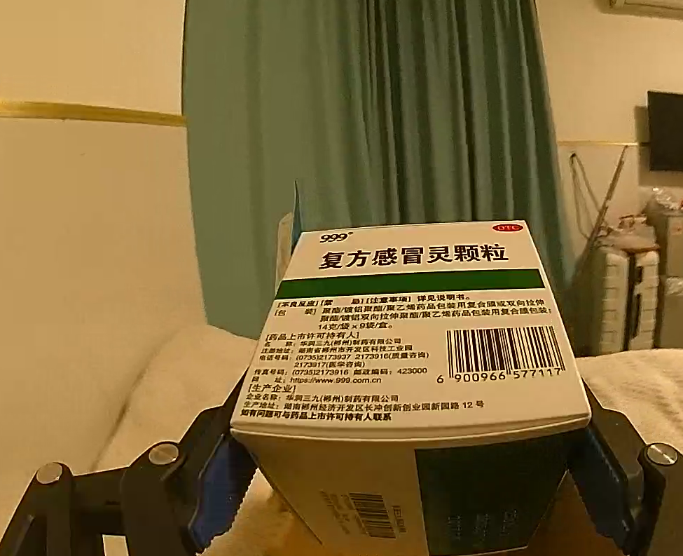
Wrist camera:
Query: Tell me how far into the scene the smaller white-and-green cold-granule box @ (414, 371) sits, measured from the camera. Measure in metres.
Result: 0.087 metres
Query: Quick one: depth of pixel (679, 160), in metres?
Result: 1.636 metres
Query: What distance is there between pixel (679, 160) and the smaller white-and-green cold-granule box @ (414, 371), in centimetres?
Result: 237.1 centimetres
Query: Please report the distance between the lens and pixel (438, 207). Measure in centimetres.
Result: 224.7 centimetres
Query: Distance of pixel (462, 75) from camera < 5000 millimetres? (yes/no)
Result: yes
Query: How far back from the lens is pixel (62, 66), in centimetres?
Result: 52.4 centimetres
